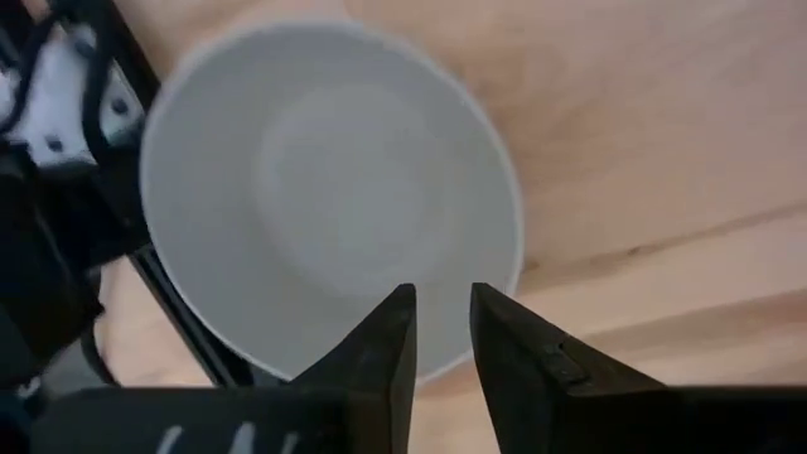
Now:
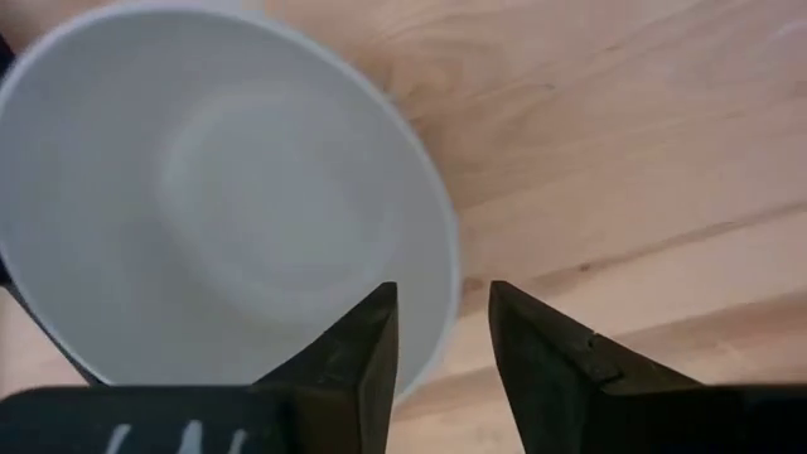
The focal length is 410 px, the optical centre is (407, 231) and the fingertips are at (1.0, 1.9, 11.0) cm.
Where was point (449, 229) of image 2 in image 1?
[516, 212]
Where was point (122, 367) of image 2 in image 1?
[226, 321]
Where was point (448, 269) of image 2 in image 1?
[511, 249]
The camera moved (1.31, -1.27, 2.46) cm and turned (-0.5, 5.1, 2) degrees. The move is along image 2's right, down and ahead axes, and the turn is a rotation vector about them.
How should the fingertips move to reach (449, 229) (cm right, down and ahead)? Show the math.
Match in image 1: (516, 212)
Lens distortion: small
With the camera's turn undone = (516, 212) rotated by (0.5, -5.1, -2) degrees = (477, 206)
Parallax in x = 477 - 449 = 28 px
Pixels from centre = 477 - 407 = 70 px
Depth = (focal length · move right - pixels from centre · move ahead) / parallax = (410 · 1.31 - 70 · 2.46) / 28 = (537.1 - 172.2) / 28 = 364.9 / 28 = 13.0 cm
Right of the camera = (x - centre x) · depth / focal length = (449 - 407) · 13.0 / 410 = 1.3 cm
Down from the camera = (y - centre y) · depth / focal length = (229 - 231) · 13.0 / 410 = -0.1 cm
Offset = (right, down, depth) - fingertips = (1.3, -0.1, 13.0) - (1.0, 1.9, 11.0) = (0.3, -2.0, 2.0) cm
Is that point where the fingertips would close? no
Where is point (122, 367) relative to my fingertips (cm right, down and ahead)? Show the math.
Match in image 1: (226, 321)
Lens distortion: small
With the camera's turn undone = (226, 321) rotated by (0.5, -5.1, -2) degrees = (184, 328)
Parallax in x = 184 - 122 = 62 px
Pixels from centre = 184 - 407 = -223 px
Depth = (focal length · move right - pixels from centre · move ahead) / parallax = (410 · 1.31 - (-223) · 2.46) / 62 = (537.1 - (-548.58)) / 62 = 1085.68 / 62 = 17.5 cm
Right of the camera ≈ -12.3 cm
Down from the camera ≈ 5.9 cm
Offset = (right, down, depth) - fingertips = (-12.3, 5.9, 17.5) - (1.0, 1.9, 11.0) = (-13.3, 4.0, 6.5) cm
Is that point where the fingertips would close? no
